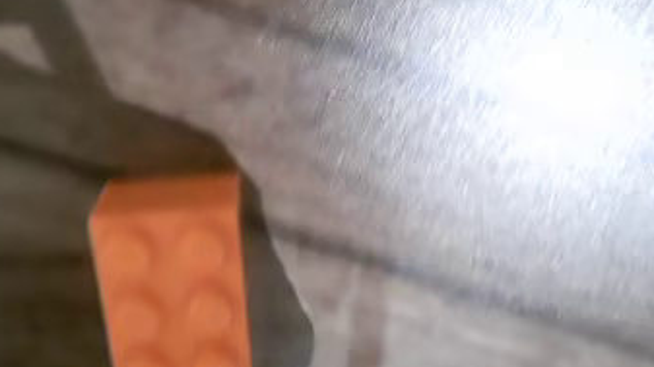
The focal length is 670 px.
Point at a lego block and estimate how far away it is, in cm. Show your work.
Position in the image: (165, 235)
Opposite edges: (106, 317), (245, 308)
Span in the image = √((245 - 106)² + (317 - 308)²) = 139 px
Real span ≈ 2.0 cm
Distance = focal length · real span / span in the image = 670 · 2.0 / 139 = 9.6 cm
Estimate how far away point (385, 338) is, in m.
0.110
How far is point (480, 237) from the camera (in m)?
0.105
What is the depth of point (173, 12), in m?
0.093
